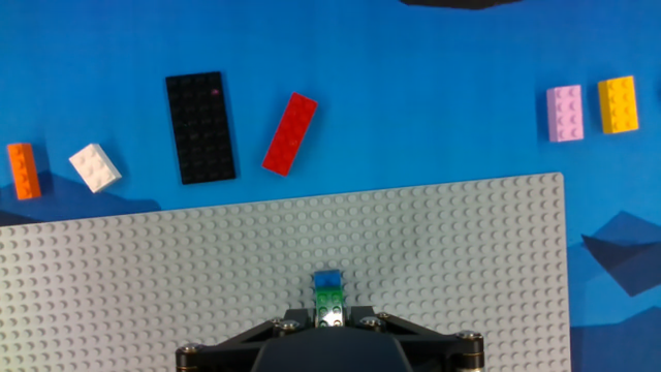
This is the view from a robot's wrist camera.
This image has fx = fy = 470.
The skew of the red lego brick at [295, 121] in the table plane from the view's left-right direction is 66°.
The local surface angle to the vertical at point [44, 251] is 88°.
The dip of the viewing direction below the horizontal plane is 85°.
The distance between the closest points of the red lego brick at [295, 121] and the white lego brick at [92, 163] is 3 inches.
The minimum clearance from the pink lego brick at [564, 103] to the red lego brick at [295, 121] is 5 inches.
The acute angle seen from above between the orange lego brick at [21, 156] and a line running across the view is 82°.
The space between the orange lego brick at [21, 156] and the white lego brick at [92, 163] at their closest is 1 inch.
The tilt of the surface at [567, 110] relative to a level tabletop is 2°.
